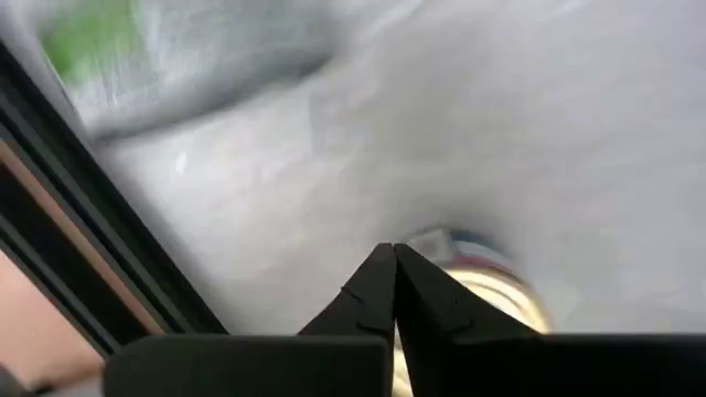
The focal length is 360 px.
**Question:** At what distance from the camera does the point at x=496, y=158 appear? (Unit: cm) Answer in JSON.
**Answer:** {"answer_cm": 16.6}

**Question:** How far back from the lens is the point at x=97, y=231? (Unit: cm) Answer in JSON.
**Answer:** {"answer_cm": 19.5}

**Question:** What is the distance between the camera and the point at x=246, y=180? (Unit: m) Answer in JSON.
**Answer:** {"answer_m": 0.187}

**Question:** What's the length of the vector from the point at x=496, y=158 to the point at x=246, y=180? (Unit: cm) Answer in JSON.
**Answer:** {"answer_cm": 12.5}

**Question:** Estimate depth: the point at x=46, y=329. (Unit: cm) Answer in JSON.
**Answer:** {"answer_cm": 23.3}

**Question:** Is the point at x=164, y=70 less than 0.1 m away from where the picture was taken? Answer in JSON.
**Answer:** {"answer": false}

